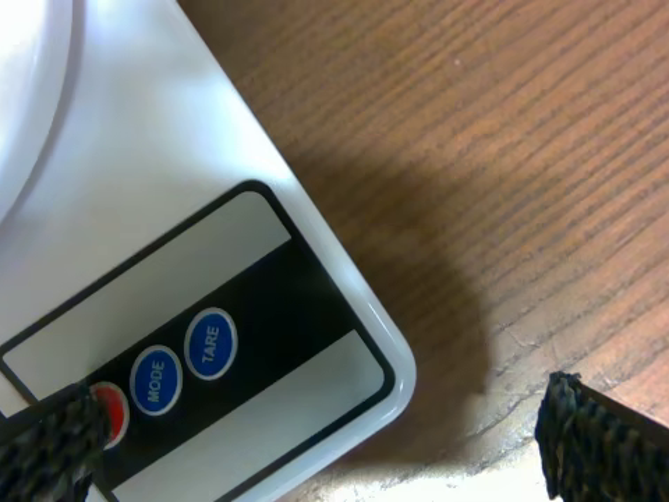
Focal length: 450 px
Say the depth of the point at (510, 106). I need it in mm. 116 mm
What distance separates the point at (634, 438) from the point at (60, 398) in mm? 98 mm
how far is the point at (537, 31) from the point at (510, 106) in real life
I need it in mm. 21 mm
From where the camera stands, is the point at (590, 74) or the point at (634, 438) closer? the point at (634, 438)
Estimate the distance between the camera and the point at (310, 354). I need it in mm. 97 mm
